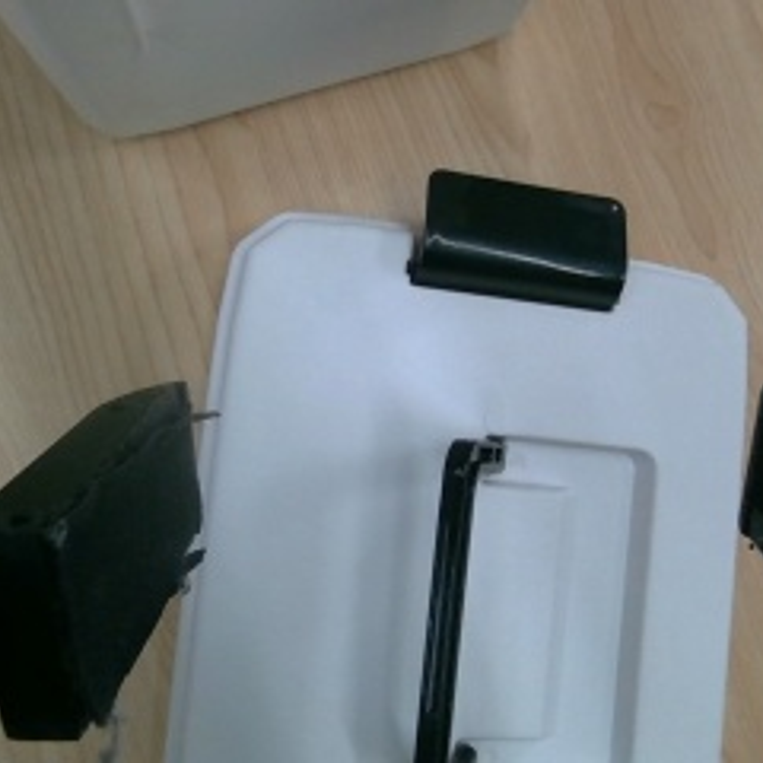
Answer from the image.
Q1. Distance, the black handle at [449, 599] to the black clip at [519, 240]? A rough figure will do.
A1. 108 mm

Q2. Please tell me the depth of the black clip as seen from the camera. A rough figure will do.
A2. 212 mm

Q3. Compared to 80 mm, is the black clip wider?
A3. nope

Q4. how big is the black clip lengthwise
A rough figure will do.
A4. 63 mm

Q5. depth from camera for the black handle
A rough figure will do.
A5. 176 mm

